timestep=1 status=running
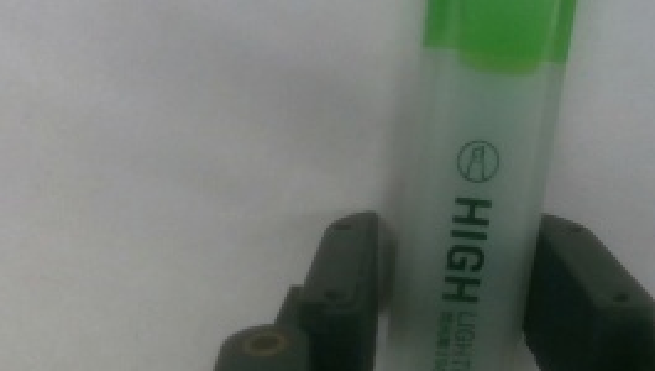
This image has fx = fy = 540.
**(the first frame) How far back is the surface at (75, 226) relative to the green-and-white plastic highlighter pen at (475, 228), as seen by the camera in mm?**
40

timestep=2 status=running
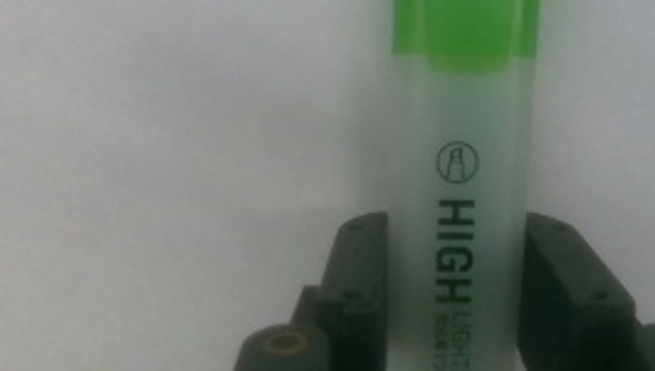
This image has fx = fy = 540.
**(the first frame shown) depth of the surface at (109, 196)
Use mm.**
119

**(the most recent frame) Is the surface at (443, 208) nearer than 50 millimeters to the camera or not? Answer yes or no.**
no

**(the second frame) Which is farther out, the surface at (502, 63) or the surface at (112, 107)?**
surface at (112, 107)

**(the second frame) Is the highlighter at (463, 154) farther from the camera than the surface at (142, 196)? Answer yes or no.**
no

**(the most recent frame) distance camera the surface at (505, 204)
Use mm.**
83

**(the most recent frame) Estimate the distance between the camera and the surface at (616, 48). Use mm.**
107

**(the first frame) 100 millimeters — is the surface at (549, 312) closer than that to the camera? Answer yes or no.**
yes

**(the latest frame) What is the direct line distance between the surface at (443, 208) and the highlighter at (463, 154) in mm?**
9

